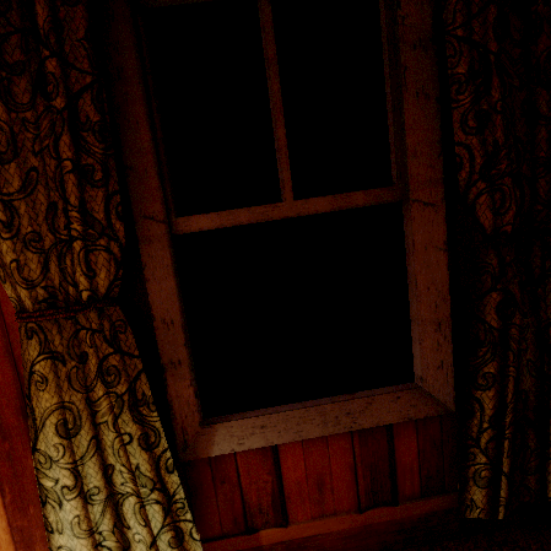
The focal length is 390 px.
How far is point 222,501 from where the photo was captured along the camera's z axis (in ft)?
4.82

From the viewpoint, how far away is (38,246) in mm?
1107

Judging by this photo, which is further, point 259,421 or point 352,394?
point 352,394

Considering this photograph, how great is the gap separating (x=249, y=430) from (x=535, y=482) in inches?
42.9

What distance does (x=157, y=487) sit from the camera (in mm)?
1251

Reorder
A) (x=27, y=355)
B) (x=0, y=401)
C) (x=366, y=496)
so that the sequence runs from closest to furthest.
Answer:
(x=27, y=355) < (x=0, y=401) < (x=366, y=496)

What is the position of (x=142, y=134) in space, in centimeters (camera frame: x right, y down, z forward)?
(-43, -45, 125)

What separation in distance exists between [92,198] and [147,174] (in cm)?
22

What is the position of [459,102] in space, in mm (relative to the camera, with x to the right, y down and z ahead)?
(557, -531, 1322)

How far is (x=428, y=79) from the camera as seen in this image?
140cm

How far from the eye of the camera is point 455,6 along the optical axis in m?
1.28

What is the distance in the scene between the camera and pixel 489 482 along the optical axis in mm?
1482

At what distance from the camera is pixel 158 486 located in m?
1.25

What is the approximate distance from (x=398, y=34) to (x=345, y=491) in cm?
167

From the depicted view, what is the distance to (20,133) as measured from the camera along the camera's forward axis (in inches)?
41.9

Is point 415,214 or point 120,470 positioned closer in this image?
point 120,470

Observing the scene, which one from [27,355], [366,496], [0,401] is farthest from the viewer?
[366,496]

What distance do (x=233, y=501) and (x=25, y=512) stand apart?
0.78 m

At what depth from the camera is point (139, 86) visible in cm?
124

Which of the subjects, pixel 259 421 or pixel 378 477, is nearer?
pixel 259 421

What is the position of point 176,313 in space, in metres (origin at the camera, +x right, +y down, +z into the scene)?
(-0.35, 0.13, 1.33)

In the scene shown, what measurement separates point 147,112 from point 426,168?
3.14ft

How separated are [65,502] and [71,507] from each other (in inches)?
1.1
